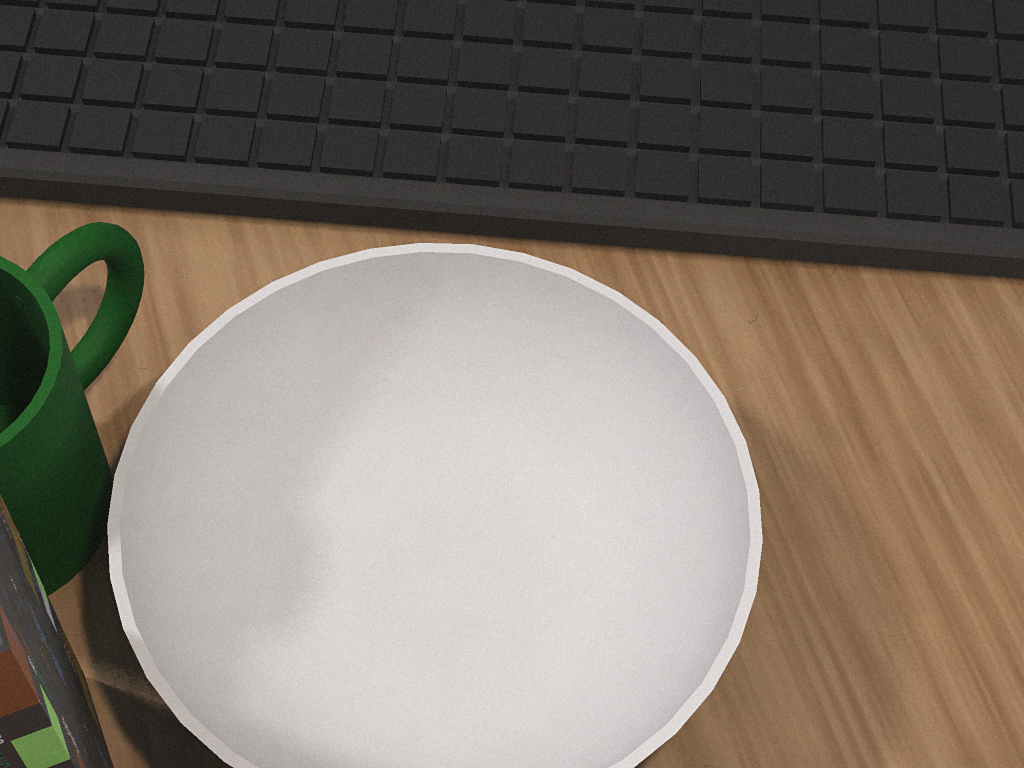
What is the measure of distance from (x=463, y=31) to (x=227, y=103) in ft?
0.258

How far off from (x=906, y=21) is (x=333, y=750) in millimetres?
299

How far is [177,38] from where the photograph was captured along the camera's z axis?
0.551 m

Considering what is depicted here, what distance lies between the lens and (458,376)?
0.493 m

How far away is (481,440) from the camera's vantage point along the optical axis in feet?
1.618

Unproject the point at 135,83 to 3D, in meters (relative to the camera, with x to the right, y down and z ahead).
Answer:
(-0.116, -0.093, 0.541)

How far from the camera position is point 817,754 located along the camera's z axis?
1.489 feet

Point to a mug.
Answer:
[58, 422]

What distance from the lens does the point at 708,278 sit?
1.742 feet

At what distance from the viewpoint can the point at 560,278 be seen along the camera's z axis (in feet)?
1.554

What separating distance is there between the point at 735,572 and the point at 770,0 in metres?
0.217

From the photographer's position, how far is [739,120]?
541 millimetres

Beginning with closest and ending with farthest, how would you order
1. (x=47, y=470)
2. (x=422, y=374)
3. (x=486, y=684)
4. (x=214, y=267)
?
(x=47, y=470)
(x=486, y=684)
(x=422, y=374)
(x=214, y=267)

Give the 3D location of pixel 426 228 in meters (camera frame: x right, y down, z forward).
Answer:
(-0.026, -0.047, 0.533)

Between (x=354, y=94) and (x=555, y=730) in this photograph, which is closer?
(x=555, y=730)

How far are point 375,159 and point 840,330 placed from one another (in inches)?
5.87

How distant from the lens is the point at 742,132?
539 millimetres

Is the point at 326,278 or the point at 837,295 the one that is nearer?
the point at 326,278
